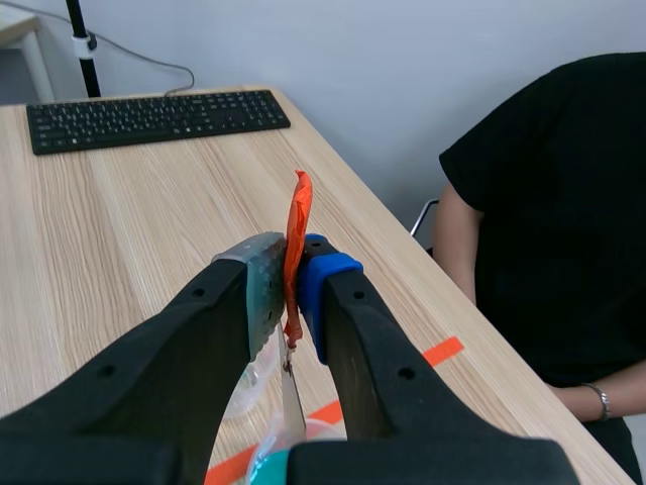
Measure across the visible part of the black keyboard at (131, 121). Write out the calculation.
Actual span ≈ 41.0 cm
Endpoints: (29, 130), (281, 110)
Span in the image = √((281 − 29)² + (130 − 110)²) = 253 px
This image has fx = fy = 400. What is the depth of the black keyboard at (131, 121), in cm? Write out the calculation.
Depth = focal length × actual span ÷ span in the image = 400 × 41.0 ÷ 253 = 64.8 cm
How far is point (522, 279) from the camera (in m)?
0.644
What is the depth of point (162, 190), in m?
0.581
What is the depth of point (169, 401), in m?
0.071
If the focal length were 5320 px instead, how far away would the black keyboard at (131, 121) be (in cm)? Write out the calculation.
Depth = focal length × actual span ÷ span in the image = 5320 × 41.0 ÷ 253 = 862.1 cm
